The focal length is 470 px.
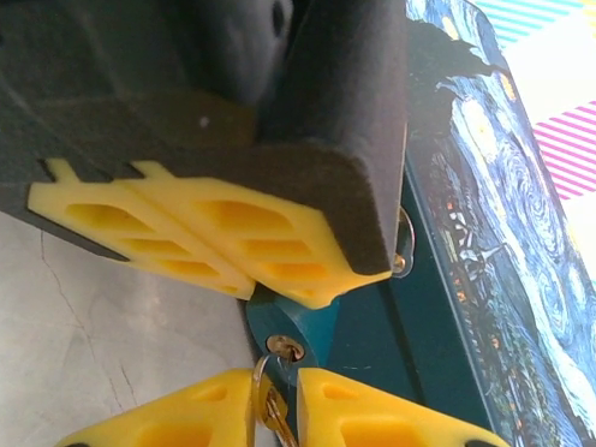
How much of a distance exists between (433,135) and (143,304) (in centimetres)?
9.7

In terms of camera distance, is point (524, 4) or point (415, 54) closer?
point (415, 54)

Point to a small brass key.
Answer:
(276, 416)

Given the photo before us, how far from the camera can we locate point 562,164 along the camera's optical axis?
0.508 meters

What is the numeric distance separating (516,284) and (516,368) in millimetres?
27

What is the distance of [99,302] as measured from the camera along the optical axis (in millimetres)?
128

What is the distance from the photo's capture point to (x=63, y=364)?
0.383 ft

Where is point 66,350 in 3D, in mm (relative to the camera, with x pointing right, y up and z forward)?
(-60, -33, 118)

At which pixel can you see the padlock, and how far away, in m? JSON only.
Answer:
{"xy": [311, 316], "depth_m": 0.101}

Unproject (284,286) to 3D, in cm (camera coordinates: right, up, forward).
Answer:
(-0.2, -1.1, 8.0)

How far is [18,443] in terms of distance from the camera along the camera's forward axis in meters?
0.105

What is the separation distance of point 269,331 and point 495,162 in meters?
0.106

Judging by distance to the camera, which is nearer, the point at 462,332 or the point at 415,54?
the point at 462,332

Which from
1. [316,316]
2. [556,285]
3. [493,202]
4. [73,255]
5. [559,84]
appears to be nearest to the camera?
[316,316]

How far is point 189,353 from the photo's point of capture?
0.471 ft

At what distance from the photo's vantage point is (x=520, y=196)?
0.171 meters

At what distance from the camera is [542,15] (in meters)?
0.488

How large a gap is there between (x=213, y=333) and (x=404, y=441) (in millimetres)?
91

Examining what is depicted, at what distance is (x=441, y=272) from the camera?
115 millimetres
